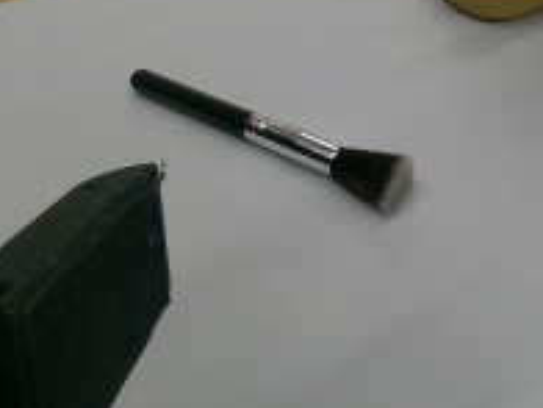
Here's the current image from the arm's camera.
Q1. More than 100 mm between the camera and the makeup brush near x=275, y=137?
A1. yes

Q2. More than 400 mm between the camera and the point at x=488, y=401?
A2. no

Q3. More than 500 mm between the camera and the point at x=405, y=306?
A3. no

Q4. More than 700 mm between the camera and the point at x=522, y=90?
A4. no

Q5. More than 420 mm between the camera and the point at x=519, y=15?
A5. no

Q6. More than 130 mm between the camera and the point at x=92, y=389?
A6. no

